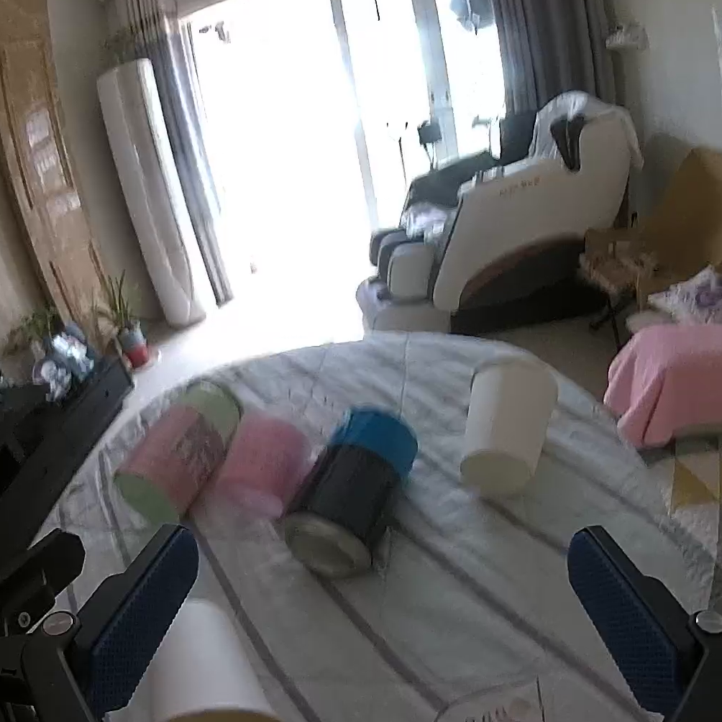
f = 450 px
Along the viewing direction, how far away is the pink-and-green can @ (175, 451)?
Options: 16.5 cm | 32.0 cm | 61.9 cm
32.0 cm
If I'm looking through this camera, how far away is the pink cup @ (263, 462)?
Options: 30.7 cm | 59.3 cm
30.7 cm
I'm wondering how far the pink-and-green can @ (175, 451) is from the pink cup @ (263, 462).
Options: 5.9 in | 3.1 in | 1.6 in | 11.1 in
3.1 in
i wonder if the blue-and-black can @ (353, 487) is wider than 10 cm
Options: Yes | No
No
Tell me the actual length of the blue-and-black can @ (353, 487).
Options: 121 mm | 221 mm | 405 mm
121 mm
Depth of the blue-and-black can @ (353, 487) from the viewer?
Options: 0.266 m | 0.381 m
0.266 m
